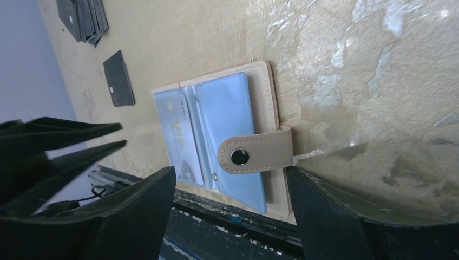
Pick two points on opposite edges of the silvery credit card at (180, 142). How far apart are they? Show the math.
Physical span: about 9.0 cm
Opposite edges: (167, 90), (190, 181)
Apparent span = sqrt((190 - 167)^2 + (181 - 90)^2) = 94 px
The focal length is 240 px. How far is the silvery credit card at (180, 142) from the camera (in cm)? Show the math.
Distance = focal length * physical span / apparent span = 240 * 9.0 / 94 = 23.0 cm
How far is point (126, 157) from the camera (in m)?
0.407
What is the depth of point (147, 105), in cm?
28.3
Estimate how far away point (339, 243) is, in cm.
7.6
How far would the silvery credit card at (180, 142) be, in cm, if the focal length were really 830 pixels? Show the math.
Distance = focal length * physical span / apparent span = 830 * 9.0 / 94 = 79.5 cm
